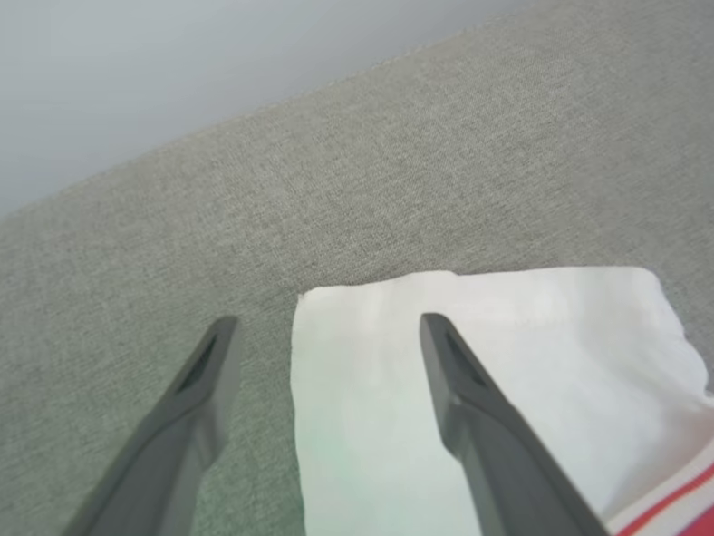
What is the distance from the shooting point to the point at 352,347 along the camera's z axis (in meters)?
0.168

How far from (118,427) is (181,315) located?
0.146 feet

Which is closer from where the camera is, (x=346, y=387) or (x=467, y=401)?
(x=467, y=401)

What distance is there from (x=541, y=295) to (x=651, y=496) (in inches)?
2.97

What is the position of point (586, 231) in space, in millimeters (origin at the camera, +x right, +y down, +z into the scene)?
(97, -15, 190)

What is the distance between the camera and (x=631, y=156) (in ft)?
0.683

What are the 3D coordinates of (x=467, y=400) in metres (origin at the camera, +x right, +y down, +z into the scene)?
(0.020, 0.024, 0.082)

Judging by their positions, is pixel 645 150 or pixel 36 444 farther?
pixel 645 150

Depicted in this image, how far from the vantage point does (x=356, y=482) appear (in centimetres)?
15.2

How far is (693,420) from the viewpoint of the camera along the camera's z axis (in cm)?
15.9

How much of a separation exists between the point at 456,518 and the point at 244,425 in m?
0.077

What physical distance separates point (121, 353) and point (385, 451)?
10.3 cm

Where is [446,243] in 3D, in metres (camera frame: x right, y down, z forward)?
(0.037, -0.010, 0.185)

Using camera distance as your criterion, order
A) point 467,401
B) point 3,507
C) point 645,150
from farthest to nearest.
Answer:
1. point 645,150
2. point 3,507
3. point 467,401

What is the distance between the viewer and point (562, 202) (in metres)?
0.195

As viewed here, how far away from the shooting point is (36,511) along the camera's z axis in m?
0.144

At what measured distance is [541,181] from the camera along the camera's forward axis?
198 millimetres

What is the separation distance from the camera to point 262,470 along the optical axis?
151 millimetres

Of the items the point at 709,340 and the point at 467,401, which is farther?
the point at 709,340

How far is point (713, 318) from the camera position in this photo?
0.177m

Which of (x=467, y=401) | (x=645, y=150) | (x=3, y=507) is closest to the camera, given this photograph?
(x=467, y=401)

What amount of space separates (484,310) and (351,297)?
52 mm

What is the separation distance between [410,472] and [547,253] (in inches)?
4.00
